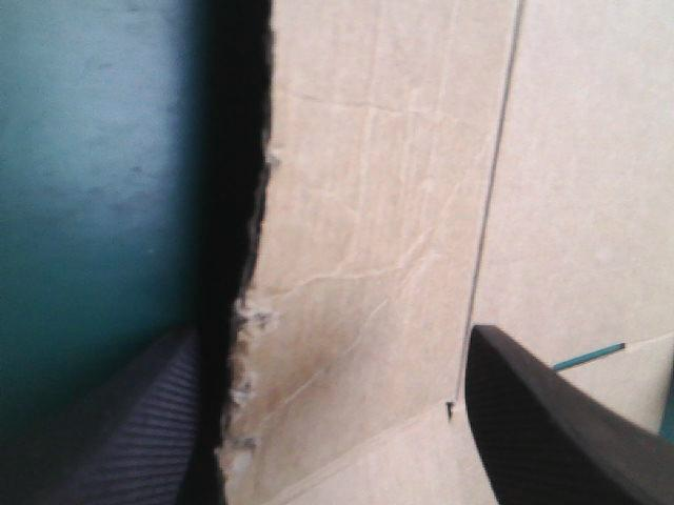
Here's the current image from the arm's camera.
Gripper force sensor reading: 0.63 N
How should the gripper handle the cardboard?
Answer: Grip it gently, since it is already creased and could bend or tear.
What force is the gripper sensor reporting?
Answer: 0.63 N
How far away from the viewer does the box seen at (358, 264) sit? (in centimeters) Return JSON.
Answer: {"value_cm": 13.4}
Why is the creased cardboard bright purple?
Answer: It's tan, not purple.
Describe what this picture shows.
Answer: A close-up of creased tan cardboard with a worn edge, next to a dark teal surface, with two dark gripper fingers at the bottom.
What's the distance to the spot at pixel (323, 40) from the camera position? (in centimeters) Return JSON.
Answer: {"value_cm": 11.3}
